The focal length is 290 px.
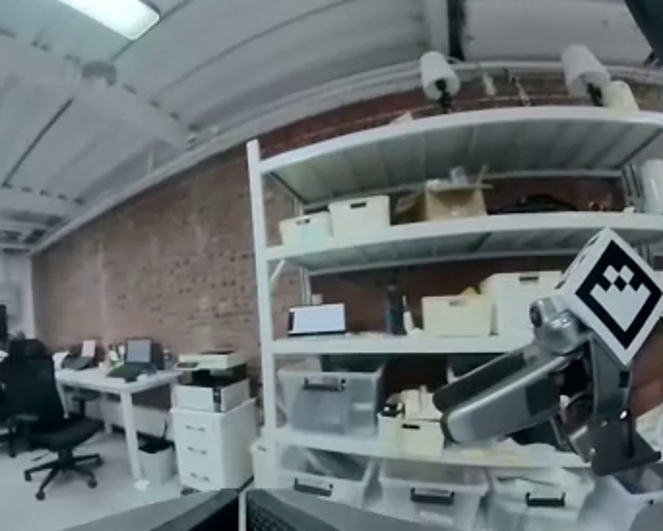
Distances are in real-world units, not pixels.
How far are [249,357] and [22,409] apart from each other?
183.2 cm

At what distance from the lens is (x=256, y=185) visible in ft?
4.61

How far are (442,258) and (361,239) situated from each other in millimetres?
740

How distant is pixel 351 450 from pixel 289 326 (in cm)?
69.5

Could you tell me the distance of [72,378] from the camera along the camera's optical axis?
1.72 metres

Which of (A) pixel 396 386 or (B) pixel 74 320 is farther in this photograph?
(B) pixel 74 320

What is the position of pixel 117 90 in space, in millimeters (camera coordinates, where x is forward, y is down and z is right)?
(1717, -1402, -1406)

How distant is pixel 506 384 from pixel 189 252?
8.110ft

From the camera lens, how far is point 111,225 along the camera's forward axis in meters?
2.66

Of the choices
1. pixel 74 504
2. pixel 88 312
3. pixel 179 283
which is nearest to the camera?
pixel 74 504

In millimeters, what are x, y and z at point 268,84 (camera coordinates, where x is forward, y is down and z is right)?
(2210, -1431, -401)

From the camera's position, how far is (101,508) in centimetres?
100.4

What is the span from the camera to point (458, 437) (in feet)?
0.62

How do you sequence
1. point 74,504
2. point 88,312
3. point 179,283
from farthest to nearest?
point 88,312
point 179,283
point 74,504

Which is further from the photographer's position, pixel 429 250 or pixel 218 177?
pixel 218 177

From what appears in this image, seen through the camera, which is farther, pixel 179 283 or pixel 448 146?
pixel 179 283

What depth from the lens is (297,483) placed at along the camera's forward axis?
102.6 cm

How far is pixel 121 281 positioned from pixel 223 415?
201.4 centimetres

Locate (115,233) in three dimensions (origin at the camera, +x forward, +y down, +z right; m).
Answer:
(2.622, -0.469, -2.231)

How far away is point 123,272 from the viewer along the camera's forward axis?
250.2 centimetres

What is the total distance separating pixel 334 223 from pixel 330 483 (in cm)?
110.0

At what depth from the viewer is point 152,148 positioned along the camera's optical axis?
98.42 inches

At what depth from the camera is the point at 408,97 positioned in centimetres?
200.5
